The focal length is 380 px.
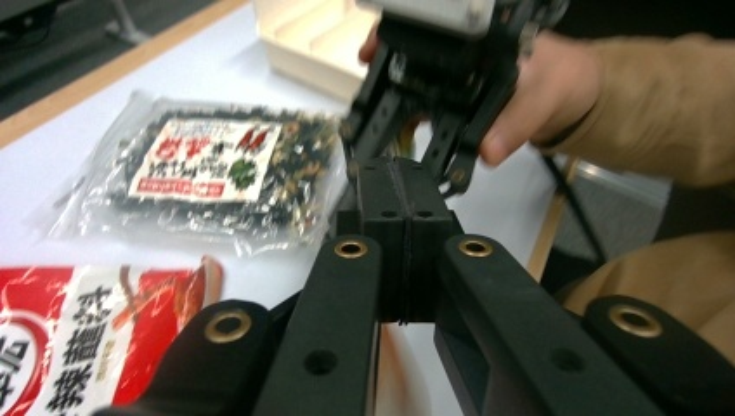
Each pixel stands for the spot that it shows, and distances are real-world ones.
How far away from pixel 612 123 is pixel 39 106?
0.57 metres

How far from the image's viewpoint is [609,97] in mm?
236

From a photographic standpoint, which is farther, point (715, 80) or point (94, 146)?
point (94, 146)

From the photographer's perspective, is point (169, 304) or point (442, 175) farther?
point (169, 304)

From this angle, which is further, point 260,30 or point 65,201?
point 260,30

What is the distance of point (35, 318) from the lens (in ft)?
0.89

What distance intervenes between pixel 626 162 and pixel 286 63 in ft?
1.17

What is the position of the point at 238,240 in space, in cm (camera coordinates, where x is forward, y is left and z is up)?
(31.2, 10.6, -2.8)

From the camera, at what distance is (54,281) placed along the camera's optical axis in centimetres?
28.7

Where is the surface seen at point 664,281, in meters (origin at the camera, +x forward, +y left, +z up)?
(0.284, -0.229, -0.057)

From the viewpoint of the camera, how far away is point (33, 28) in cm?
170.2

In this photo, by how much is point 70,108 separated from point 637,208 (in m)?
1.45

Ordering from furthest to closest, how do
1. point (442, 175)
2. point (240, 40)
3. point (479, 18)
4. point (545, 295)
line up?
point (240, 40), point (442, 175), point (479, 18), point (545, 295)

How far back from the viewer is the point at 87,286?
0.29m

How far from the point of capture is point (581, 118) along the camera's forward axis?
9.41 inches

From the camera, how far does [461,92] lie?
0.18 metres

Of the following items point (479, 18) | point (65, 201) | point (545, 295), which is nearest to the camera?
point (545, 295)

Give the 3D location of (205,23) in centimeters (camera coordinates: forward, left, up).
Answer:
(54.7, 23.5, 26.9)

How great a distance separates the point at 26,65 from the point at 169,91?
170.2 centimetres

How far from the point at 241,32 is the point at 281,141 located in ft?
0.87

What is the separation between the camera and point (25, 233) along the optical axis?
323 millimetres

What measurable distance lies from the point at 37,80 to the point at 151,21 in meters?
0.56

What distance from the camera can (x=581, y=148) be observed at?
255mm
